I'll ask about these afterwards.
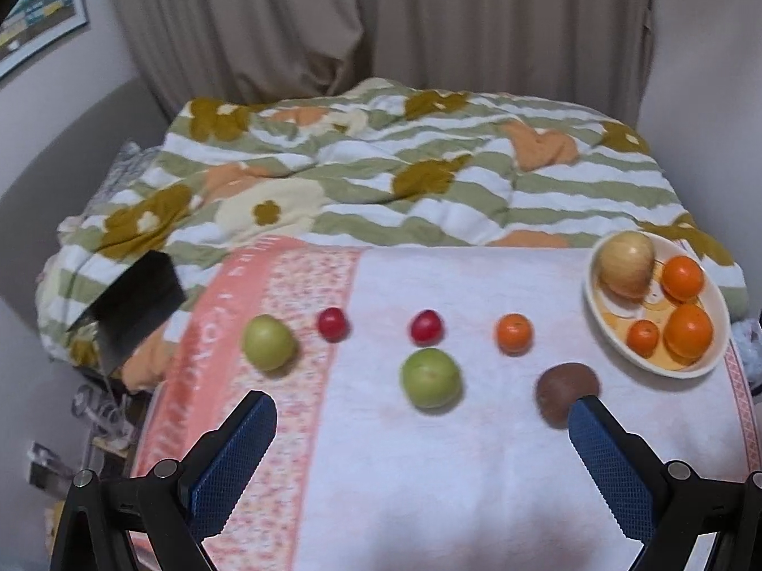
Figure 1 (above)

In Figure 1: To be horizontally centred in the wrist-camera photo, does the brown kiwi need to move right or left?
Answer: left
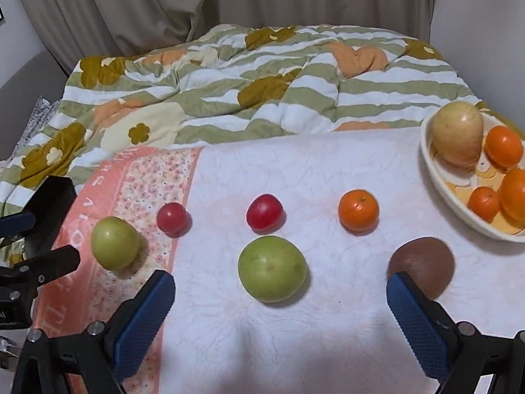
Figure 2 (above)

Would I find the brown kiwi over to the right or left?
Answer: right
